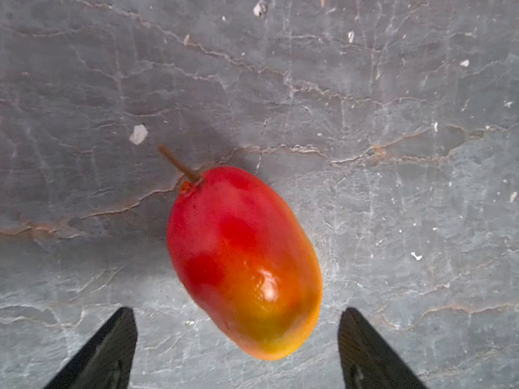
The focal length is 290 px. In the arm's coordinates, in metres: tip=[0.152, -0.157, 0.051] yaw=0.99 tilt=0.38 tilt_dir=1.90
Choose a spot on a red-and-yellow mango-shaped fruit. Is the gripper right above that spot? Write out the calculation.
Red-and-yellow mango-shaped fruit: pixel (239, 244)
Where the gripper would land: (231, 328)
Offset right in the image ≈ 0.003 m
Offset up in the image ≈ 0.026 m
Image right, in the arm's axes = (cos(yaw), sin(yaw)) = (cos(0.99), sin(0.99)) = (0.549, 0.836)
Image up, in the arm's axes = (-sin(yaw), cos(yaw)) = (-0.836, 0.549)
Move = offset right × image right + offset up × image up = 0.003 × (0.549, 0.836) + 0.026 × (-0.836, 0.549) = (-0.020, 0.017) m
Target = tip + move = (0.152, -0.157) + (-0.020, 0.017) = (0.132, -0.140) m
Distance to move = √((-0.020)² + 0.017²) = 0.026 m
Lined up (within 0.02 m)? 0.026 ≥ 0.02, so no
